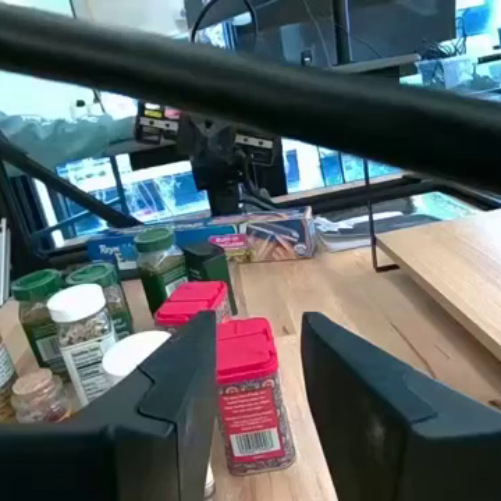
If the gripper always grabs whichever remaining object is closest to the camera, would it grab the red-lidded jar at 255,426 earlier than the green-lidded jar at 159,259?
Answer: yes
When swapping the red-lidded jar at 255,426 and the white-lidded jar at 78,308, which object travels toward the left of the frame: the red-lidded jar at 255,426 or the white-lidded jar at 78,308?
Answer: the red-lidded jar
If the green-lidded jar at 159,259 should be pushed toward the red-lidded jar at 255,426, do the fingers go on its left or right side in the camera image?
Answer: left
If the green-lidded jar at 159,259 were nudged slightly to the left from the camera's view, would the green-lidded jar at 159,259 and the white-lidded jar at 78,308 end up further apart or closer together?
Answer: closer together
